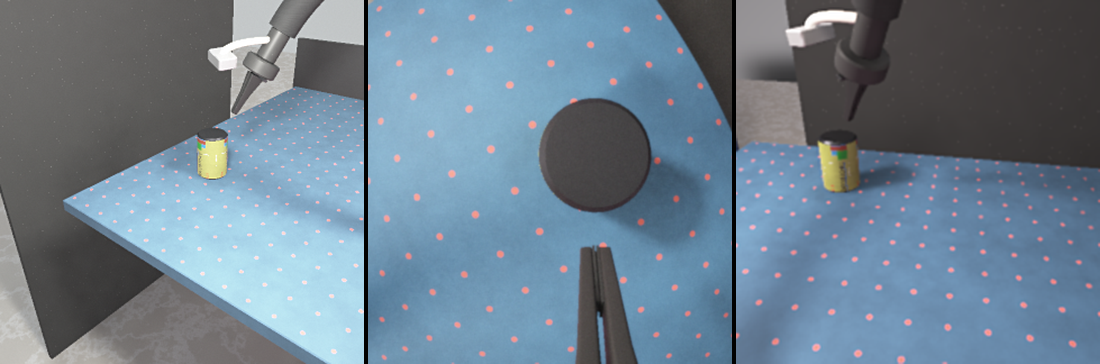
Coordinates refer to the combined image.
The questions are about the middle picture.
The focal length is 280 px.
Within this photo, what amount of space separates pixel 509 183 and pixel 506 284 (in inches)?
4.29

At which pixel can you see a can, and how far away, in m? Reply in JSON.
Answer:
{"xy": [594, 155], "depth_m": 0.169}

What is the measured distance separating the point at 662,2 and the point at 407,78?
746mm

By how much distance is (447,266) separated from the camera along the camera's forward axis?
28.1cm

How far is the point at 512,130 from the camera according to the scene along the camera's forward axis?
10.84 inches

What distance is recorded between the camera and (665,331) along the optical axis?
294mm

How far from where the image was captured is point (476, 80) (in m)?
0.271

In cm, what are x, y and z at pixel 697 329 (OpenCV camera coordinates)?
(19.0, 19.7, 29.6)

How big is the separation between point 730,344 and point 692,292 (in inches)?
5.47

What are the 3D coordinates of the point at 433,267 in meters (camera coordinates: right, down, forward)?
(-0.131, 0.093, 0.281)

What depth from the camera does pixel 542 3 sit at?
26.8 cm

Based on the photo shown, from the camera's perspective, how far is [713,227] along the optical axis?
28.8cm

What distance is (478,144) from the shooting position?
0.903ft

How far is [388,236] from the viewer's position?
27.8 centimetres
